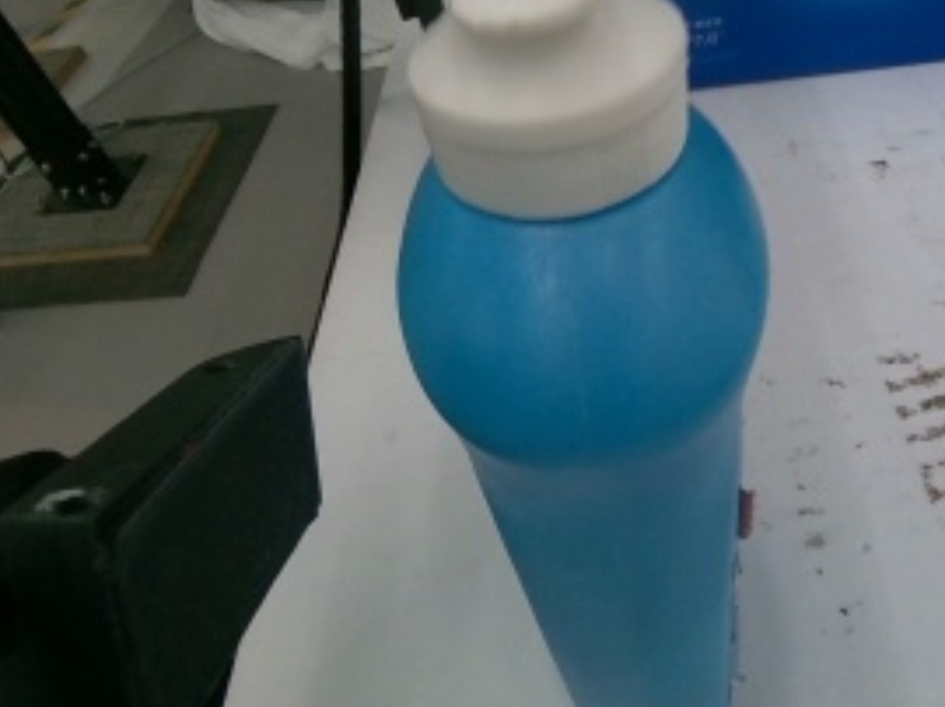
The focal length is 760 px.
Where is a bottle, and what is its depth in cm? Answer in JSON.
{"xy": [586, 257], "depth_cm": 8.7}
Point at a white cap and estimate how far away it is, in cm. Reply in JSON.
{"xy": [547, 61], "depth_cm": 7.7}
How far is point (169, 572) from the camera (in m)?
0.065
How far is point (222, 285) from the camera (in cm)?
134.5
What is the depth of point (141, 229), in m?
1.443
